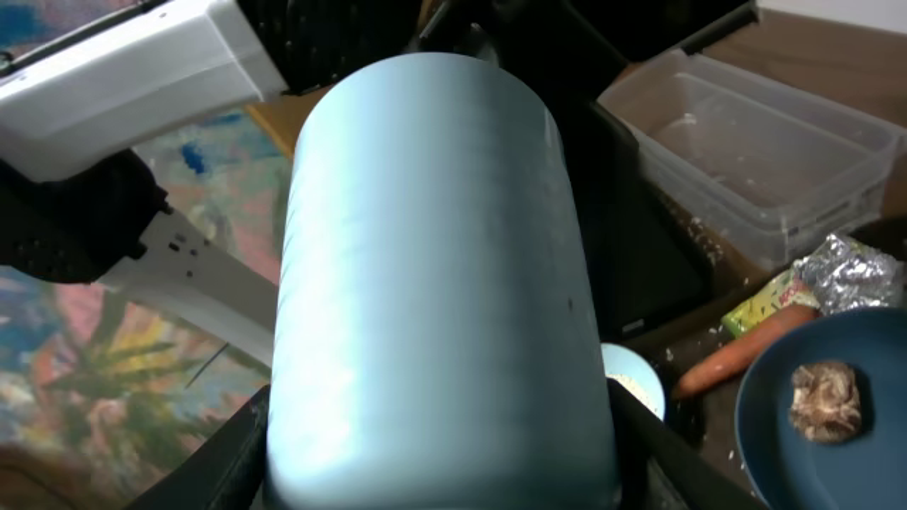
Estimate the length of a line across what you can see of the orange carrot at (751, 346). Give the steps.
Real size ≈ 13.7 cm
Opposite edges: (674, 398), (810, 307)
Size in the image = √((810 − 674)² + (398 − 307)²) = 164 px
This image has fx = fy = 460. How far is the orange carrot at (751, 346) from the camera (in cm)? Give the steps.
Distance = focal length × real size / size in the image = 460 × 13.7 / 164 = 38.4 cm
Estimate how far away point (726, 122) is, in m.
0.586
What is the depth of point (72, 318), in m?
1.066
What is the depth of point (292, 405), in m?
0.068
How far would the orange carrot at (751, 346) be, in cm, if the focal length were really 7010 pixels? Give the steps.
Distance = focal length × real size / size in the image = 7010 × 13.7 / 164 = 585.6 cm
